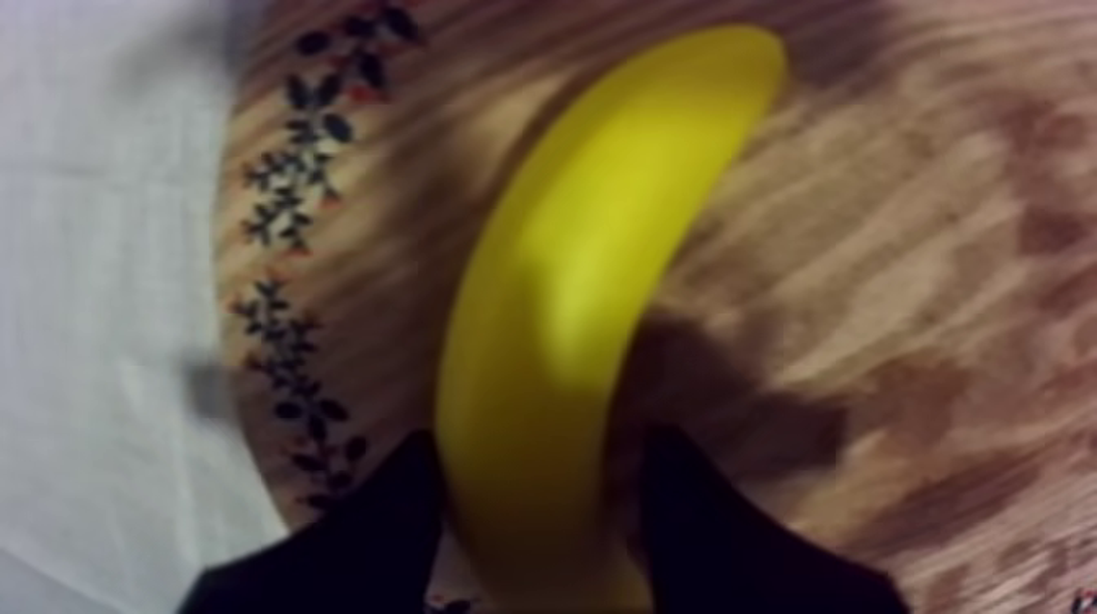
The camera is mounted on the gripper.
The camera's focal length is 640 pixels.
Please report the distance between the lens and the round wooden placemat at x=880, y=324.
About 12.8 cm
